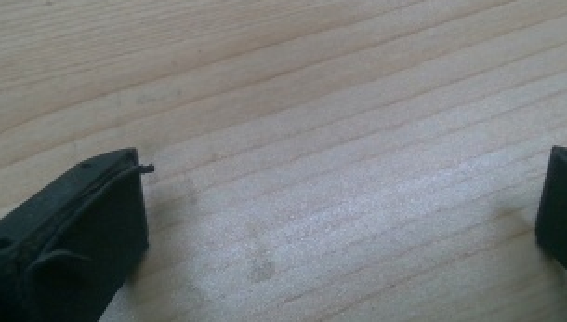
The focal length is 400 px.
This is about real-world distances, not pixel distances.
Pixel (551, 86) and pixel (136, 38): distance?
Answer:
Approx. 4.9 inches.
Pixel (224, 285) and pixel (553, 162): distance?
Answer:
Approx. 3.0 inches.
Pixel (372, 75) and pixel (311, 218): distance?
Answer:
Approx. 1.8 inches.
Looking at this photo, is pixel (372, 75) or pixel (224, 285) farther from where the picture was taken?
Answer:
Pixel (372, 75).
Find out if pixel (311, 218) is farther than 8.7 inches from the camera
Yes or no?
Answer:
No.
I want to know how far pixel (551, 86) is from the camera.
Answer:
Approx. 4.5 inches.
How far does pixel (136, 38) lie from the point of view of this shot?
Answer:
Approx. 4.9 inches.
Which is the closer of the two, pixel (385, 112) or pixel (553, 162)?
Answer:
Pixel (553, 162).
